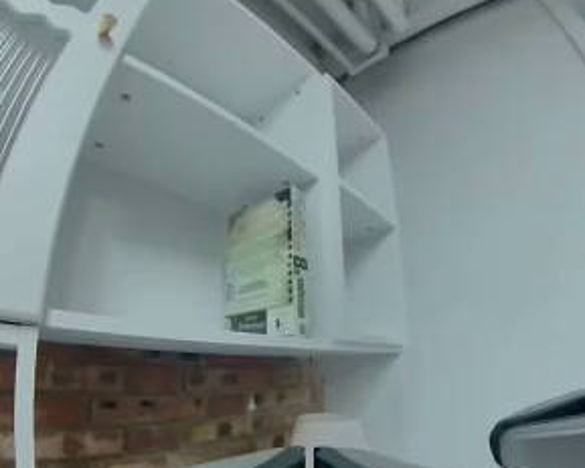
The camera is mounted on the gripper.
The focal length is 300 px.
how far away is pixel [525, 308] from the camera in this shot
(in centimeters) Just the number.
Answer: 74.3
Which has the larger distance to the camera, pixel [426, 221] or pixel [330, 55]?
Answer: pixel [330, 55]
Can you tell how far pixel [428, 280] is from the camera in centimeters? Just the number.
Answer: 98.5
